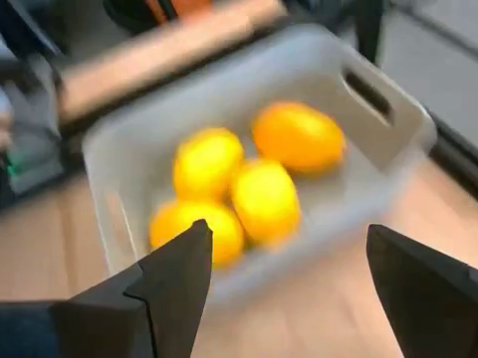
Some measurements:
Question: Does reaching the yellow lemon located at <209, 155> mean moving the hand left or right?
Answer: left

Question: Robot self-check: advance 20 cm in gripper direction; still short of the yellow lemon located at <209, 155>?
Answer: nope

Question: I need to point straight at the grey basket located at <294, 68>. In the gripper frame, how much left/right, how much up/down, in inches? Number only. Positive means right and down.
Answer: [0.6, -2.0]

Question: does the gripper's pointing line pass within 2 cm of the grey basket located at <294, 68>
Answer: nope

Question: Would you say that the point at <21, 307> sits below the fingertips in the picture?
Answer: yep

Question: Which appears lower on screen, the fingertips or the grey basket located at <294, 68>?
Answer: the fingertips

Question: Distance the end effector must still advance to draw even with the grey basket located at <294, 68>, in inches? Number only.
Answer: 7.3

